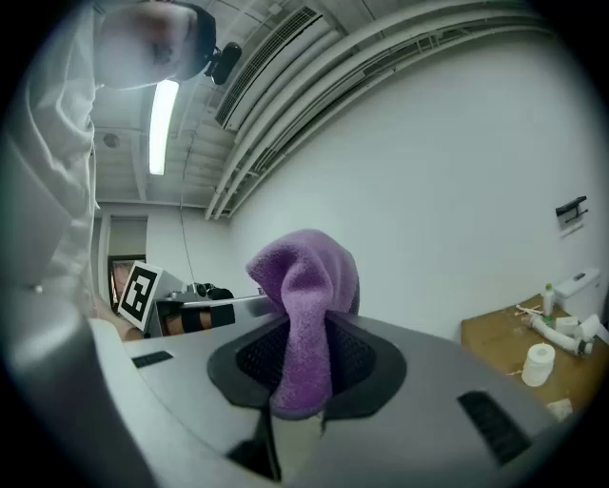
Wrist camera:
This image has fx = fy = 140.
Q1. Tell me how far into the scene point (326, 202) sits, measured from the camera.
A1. 117.8 centimeters

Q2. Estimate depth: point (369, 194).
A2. 94.2 centimeters

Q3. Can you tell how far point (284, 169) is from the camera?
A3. 153.4 centimeters

